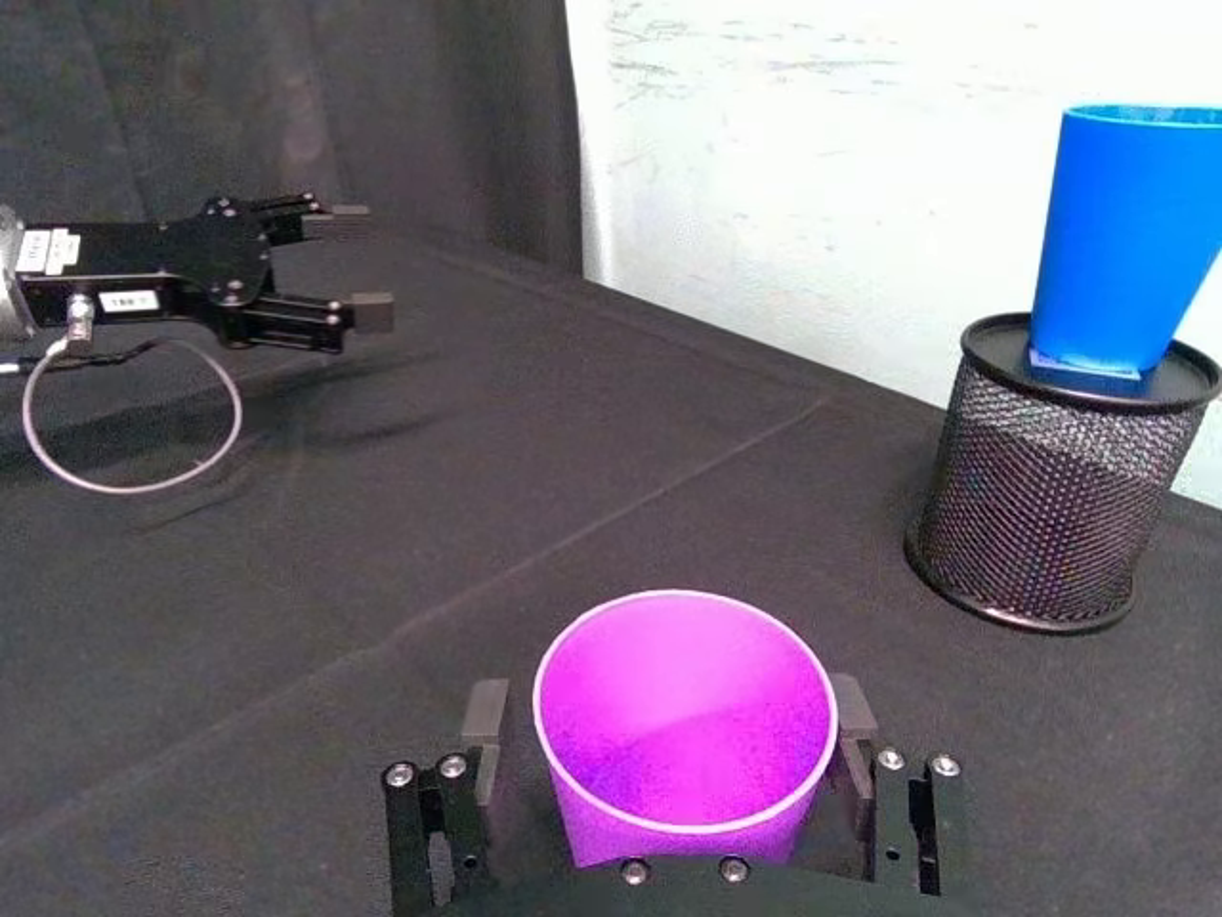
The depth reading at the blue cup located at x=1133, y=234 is 239 mm.
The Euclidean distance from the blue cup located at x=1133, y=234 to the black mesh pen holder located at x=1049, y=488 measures 86 mm.
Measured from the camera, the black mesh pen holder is 260 mm away.
